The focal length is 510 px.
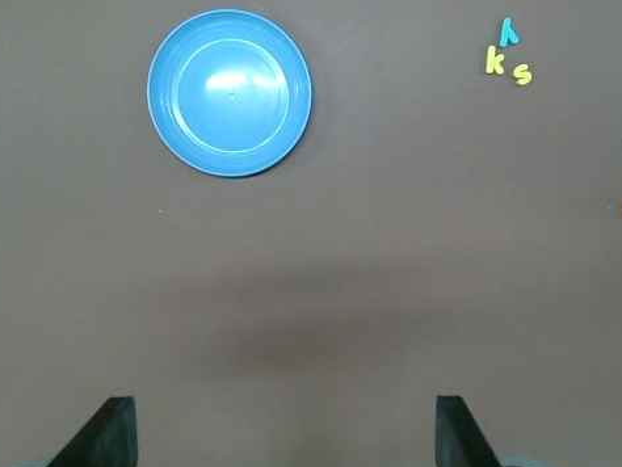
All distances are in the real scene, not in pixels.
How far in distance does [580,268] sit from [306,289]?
1.202ft

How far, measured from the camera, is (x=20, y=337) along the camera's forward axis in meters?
0.69

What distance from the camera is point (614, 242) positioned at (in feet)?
2.17

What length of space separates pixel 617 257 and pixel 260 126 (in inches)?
19.71

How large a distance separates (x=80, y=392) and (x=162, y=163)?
0.34 meters

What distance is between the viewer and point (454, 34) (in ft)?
2.02

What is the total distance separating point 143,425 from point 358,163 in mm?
465

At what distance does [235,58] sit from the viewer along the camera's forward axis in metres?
0.62

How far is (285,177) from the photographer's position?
0.65 m

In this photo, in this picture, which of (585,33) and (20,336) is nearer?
(585,33)

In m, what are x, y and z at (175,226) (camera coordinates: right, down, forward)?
(-0.176, -0.010, 0.662)

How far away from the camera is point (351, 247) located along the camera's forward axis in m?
0.67

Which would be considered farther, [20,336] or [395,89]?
[20,336]

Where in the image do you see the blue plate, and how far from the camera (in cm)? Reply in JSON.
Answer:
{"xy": [231, 91], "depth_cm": 62.3}

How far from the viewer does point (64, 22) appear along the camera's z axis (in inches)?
24.25

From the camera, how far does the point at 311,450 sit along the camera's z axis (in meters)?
0.72

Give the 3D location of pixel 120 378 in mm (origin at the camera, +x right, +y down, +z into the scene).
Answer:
(-260, 197, 702)

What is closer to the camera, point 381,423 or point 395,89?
point 395,89
